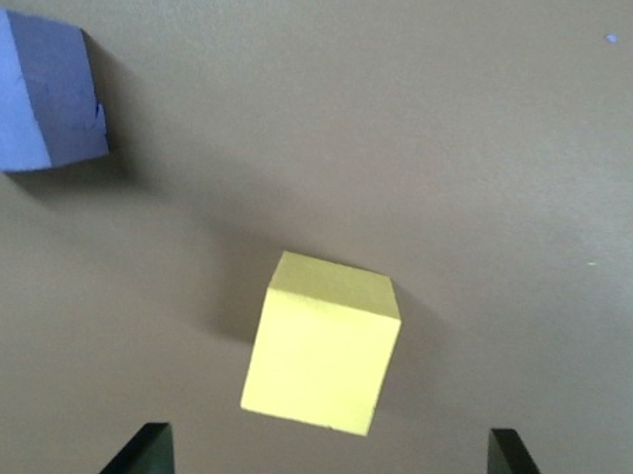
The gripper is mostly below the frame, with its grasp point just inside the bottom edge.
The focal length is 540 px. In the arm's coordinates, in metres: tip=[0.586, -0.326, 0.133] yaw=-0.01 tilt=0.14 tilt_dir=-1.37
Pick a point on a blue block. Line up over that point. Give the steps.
Blue block: pixel (6, 84)
Going straight down, the gripper lands at: (336, 355)
Gap right in the picture ≈ -0.128 m
Gap up in the picture ≈ 0.118 m
Picture right, in the arm's axes = (cos(yaw), sin(yaw)) = (cos(-0.01), sin(-0.01)) = (1.000, -0.010)
Picture up, in the arm's axes = (-sin(yaw), cos(yaw)) = (0.010, 1.000)
Move = gap right × picture right + gap up × picture up = -0.128 × (1.000, -0.010) + 0.118 × (0.010, 1.000) = (-0.127, 0.119) m
New position = tip + move = (0.586, -0.326) + (-0.127, 0.119) = (0.459, -0.207) m
Length of the move = √((-0.127)² + 0.119²) = 0.174 m
Already lined up (within 0.02 m)? 0.174 ≥ 0.02, so no
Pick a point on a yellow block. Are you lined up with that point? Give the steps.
Yellow block: pixel (331, 317)
Going straight down, the gripper lands at: (336, 355)
Gap right in the picture ≈ -0.002 m
Gap up in the picture ≈ 0.018 m
Picture right, in the arm's axes = (cos(yaw), sin(yaw)) = (cos(-0.01), sin(-0.01)) = (1.000, -0.010)
Picture up, in the arm's axes = (-sin(yaw), cos(yaw)) = (0.010, 1.000)
Move = gap right × picture right + gap up × picture up = -0.002 × (1.000, -0.010) + 0.018 × (0.010, 1.000) = (-0.002, 0.018) m
New position = tip + move = (0.586, -0.326) + (-0.002, 0.018) = (0.584, -0.308) m
Length of the move = √((-0.002)² + 0.018²) = 0.018 m
Lined up (within 0.02 m)? 0.018 < 0.02, so yes
